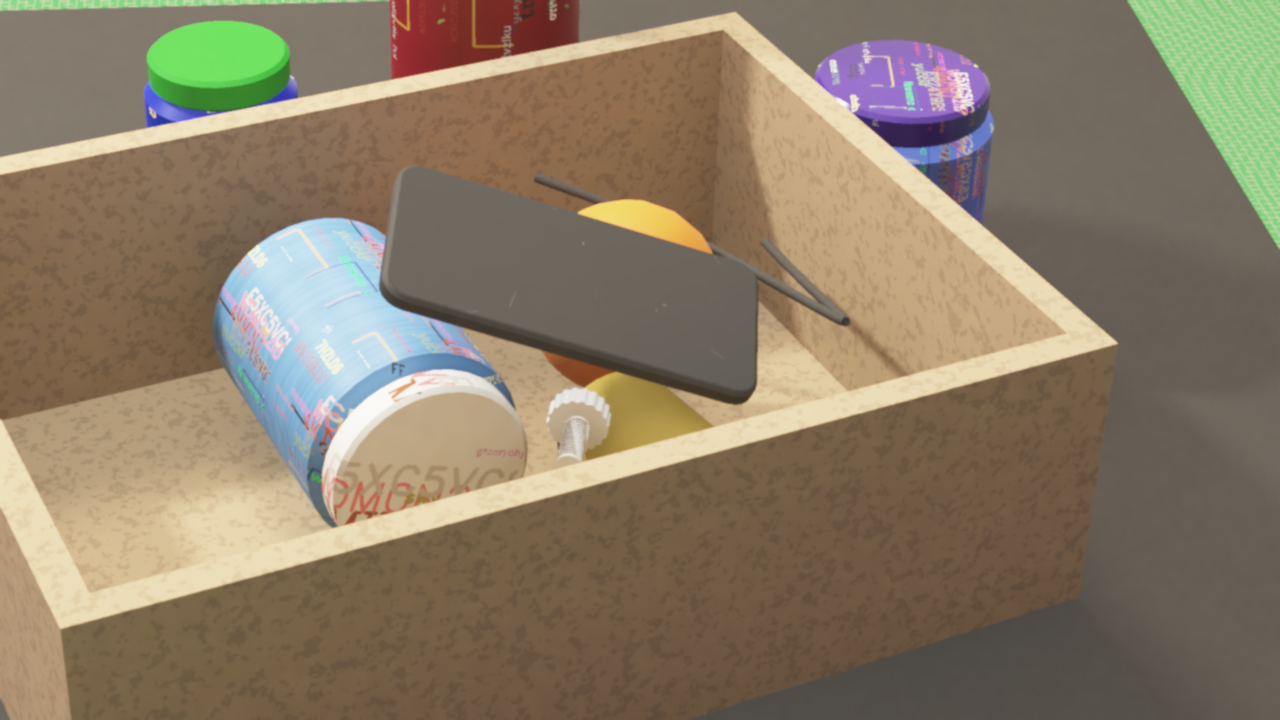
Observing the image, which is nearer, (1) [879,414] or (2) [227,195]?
(1) [879,414]

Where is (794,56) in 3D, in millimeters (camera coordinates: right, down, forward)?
(83, -164, 1430)

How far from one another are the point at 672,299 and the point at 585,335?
47 mm

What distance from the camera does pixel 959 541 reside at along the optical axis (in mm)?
997

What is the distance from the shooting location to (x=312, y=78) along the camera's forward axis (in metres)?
1.39

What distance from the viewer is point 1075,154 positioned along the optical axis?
1.35 metres

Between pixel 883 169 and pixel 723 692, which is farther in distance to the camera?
pixel 883 169

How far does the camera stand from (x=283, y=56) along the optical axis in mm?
1181

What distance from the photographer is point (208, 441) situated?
43.78 inches

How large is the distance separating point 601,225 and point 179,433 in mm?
210

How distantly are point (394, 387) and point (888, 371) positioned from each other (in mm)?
230

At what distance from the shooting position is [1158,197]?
4.310 ft

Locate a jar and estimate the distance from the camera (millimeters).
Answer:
(360,378), 1006 millimeters

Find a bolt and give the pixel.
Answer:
(577, 424)

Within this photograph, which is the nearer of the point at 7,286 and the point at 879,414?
the point at 879,414

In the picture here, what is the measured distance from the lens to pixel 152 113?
1.18 meters

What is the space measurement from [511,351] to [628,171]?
3.97 inches

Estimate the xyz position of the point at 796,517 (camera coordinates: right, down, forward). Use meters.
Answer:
(0.056, 0.057, 0.950)

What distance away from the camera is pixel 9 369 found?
1.11 metres
